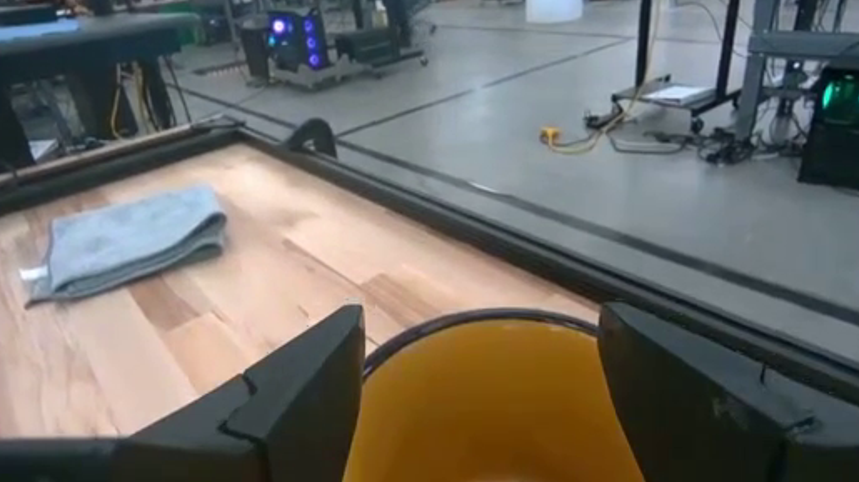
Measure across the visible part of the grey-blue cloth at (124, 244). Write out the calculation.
True size: about 16.4 cm
Opposite edges: (42, 265), (224, 219)
Size in the image = sqrt((224 - 42)^2 + (265 - 219)^2) = 188 px
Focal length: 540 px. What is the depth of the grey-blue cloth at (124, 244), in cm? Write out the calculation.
Distance = focal length * true size / size in the image = 540 * 16.4 / 188 = 47.1 cm
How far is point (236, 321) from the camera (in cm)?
38.6
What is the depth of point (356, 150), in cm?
322.2
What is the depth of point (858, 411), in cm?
6.3
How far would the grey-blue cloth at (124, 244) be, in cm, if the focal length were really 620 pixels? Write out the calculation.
Distance = focal length * true size / size in the image = 620 * 16.4 / 188 = 54.1 cm
